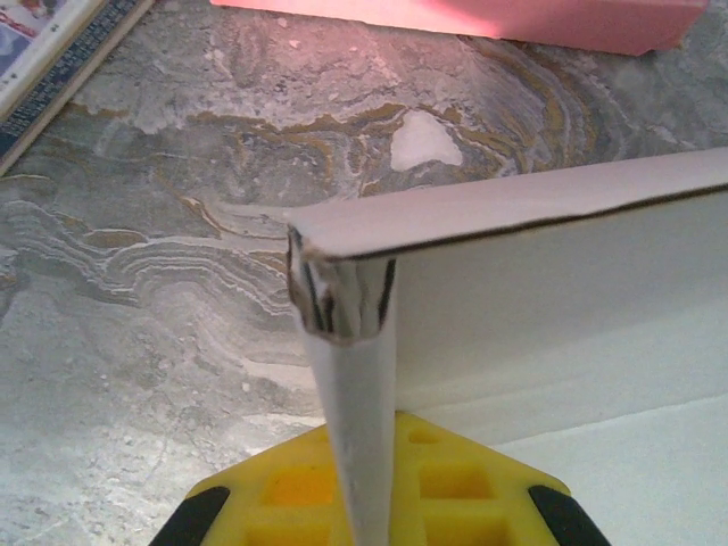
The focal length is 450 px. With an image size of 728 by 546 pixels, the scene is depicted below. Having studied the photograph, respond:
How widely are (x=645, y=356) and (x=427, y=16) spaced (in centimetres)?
10.8

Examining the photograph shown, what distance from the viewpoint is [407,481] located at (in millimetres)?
65

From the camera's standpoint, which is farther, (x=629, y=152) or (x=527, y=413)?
(x=629, y=152)

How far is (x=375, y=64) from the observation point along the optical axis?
13.2 centimetres

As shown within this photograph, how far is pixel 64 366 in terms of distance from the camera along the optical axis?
12.8 cm

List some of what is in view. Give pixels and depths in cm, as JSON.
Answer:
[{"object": "pink box", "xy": [512, 17], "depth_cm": 12.0}]

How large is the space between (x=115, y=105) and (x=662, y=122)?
0.166m

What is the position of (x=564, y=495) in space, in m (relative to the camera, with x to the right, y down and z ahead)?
(0.027, 0.030, 0.061)

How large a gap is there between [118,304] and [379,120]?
9.3 cm

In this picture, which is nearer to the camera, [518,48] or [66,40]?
[66,40]

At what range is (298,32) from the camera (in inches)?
5.13

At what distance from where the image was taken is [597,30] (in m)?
0.123

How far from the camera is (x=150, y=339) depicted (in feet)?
0.425

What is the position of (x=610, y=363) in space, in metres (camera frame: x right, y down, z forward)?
(0.061, 0.023, 0.113)

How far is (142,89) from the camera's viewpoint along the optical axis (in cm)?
12.8

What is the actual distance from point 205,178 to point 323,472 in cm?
9.3

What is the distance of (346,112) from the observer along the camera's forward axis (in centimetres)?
13.2
